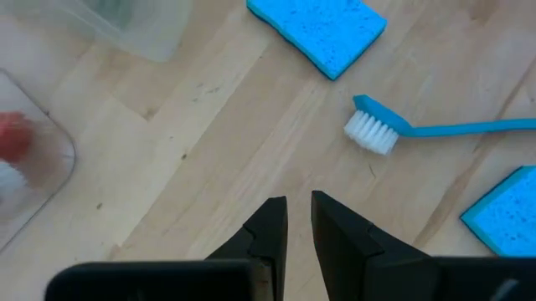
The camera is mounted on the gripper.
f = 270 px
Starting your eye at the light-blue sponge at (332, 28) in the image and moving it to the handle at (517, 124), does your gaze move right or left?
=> right
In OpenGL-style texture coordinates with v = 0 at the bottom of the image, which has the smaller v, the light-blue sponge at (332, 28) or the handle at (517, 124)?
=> the handle
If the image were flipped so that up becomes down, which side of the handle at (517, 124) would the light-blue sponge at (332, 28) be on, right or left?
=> left
